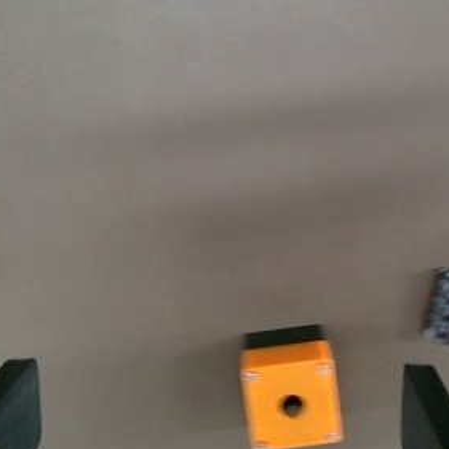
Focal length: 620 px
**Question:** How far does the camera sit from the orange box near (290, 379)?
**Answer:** 0.506 meters.

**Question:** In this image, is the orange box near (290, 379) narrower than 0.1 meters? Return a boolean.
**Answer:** True

